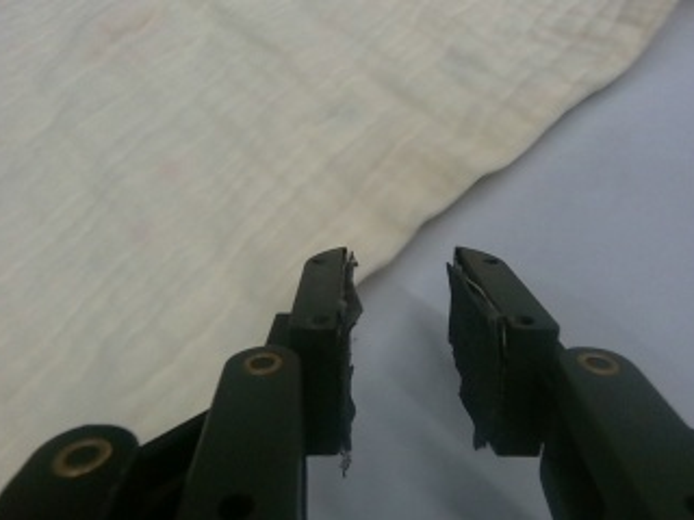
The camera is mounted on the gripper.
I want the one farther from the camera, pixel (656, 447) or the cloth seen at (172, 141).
cloth seen at (172, 141)
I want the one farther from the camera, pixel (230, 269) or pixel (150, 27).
pixel (150, 27)
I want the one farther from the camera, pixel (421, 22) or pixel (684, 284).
pixel (421, 22)
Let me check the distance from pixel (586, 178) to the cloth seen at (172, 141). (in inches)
5.7
